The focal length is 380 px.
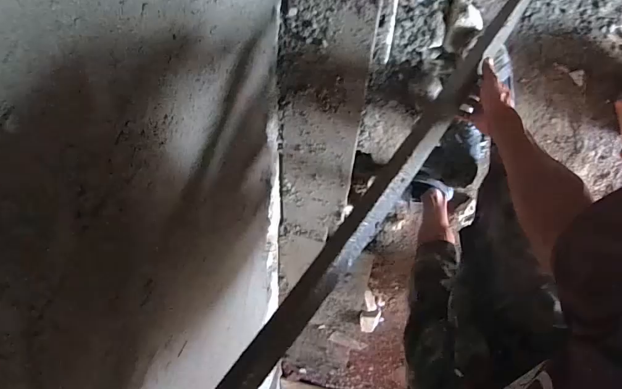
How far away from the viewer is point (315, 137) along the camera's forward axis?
111.2 centimetres

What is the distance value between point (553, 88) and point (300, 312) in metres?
0.93

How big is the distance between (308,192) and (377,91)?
1.407ft

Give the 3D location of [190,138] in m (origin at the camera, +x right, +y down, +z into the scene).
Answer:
(-0.175, -0.077, 0.525)

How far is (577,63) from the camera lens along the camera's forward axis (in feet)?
2.63

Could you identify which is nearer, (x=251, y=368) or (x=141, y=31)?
(x=141, y=31)

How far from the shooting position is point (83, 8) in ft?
0.81

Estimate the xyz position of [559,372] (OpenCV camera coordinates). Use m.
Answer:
(0.184, 0.141, 0.222)

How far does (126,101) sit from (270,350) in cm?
32.1

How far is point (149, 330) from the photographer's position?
0.50 m

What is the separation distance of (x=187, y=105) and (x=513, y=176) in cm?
43.9

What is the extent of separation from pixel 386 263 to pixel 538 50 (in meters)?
0.99

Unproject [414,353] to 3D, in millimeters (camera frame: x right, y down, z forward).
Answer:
(178, 288, 625)

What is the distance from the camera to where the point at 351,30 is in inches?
32.41

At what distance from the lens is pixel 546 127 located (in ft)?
3.15

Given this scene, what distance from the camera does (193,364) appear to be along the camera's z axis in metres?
0.70

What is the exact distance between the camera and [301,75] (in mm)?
963

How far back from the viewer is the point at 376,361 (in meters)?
1.94

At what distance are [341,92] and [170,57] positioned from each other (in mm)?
620
